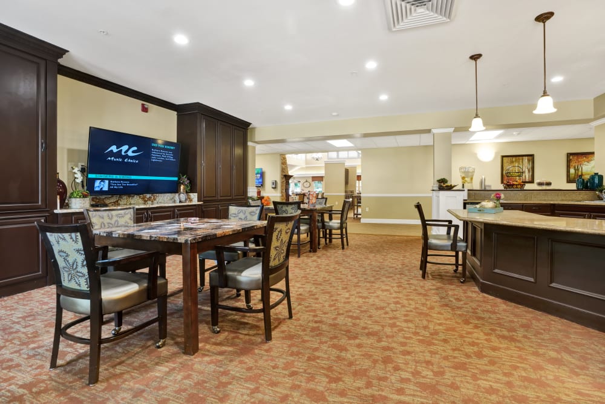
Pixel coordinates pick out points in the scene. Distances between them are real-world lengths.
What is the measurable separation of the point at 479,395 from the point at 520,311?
159cm

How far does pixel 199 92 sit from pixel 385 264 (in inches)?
167

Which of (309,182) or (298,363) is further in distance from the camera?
(309,182)

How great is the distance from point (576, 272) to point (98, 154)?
5671mm

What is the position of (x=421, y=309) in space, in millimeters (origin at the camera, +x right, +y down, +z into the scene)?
(1129, 1012, 2740)

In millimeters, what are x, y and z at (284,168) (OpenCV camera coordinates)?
(-799, -1441, 12555)

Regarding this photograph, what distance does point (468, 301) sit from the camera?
295 centimetres

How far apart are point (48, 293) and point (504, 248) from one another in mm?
4946

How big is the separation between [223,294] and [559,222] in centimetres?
334

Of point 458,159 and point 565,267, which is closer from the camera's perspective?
point 565,267

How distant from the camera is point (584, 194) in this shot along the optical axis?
5.52 m

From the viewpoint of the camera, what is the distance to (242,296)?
3.08 m

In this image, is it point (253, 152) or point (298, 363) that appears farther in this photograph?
point (253, 152)

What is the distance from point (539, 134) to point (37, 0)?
9.99m

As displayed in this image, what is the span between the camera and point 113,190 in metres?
4.42

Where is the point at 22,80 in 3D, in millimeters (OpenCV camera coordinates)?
(-3137, -1360, 3244)

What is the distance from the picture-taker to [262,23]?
2.99 metres

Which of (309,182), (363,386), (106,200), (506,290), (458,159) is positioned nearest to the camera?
(363,386)

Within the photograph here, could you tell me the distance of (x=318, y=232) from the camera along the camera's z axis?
5.95 meters

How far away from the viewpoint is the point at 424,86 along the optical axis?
4727 mm

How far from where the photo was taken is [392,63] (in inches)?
153

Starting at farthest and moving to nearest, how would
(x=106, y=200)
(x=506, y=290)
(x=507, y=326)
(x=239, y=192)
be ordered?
(x=239, y=192) > (x=106, y=200) > (x=506, y=290) > (x=507, y=326)

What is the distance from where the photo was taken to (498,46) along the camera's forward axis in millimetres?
3410
